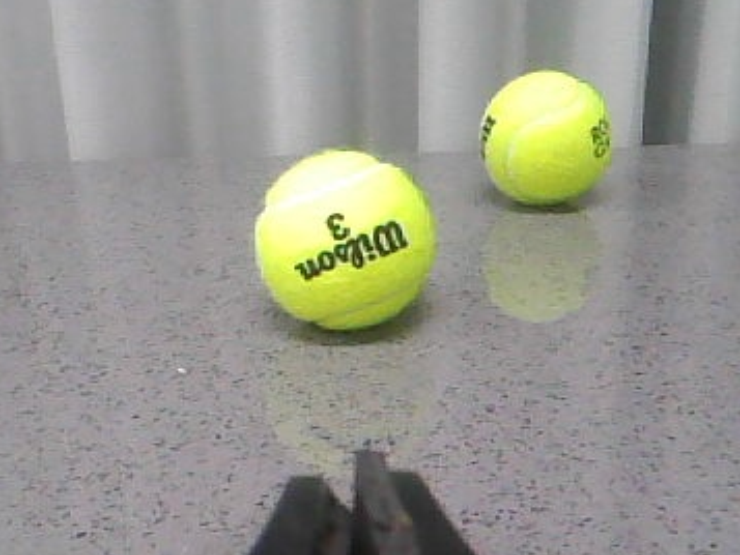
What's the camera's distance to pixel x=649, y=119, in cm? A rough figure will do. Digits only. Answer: 68
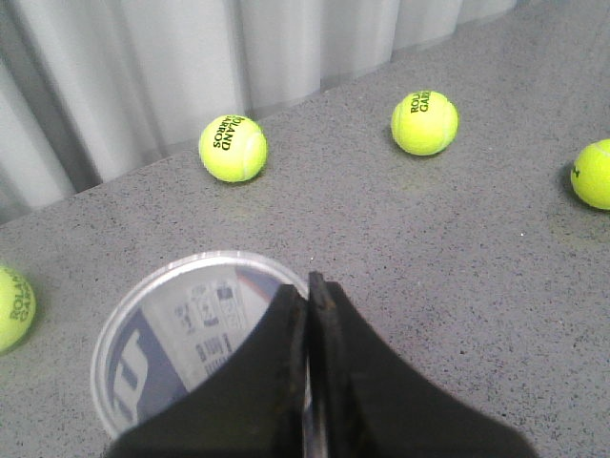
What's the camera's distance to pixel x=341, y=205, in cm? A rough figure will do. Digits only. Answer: 47
